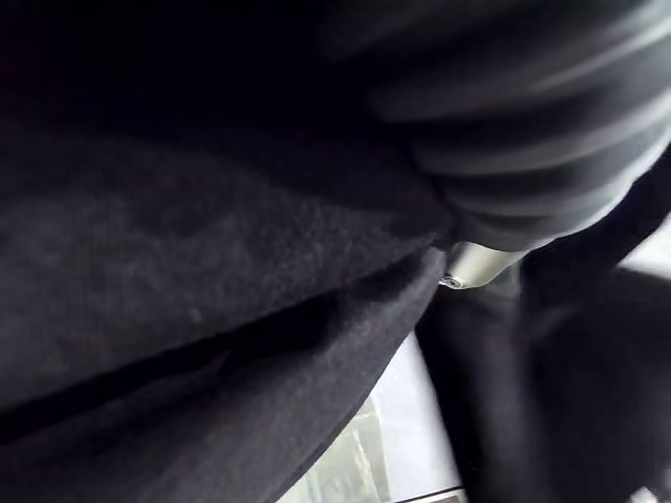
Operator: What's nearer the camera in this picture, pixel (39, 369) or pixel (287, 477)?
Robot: From the camera's viewpoint, the closer of pixel (39, 369) and pixel (287, 477) is pixel (39, 369).
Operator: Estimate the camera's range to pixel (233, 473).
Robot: Pixel (233, 473) has a depth from the camera of 76 millimetres.
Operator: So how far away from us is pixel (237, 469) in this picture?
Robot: Pixel (237, 469) is at a depth of 77 millimetres.
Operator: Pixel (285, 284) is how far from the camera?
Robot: Relative to the camera, pixel (285, 284) sits at a depth of 75 millimetres.
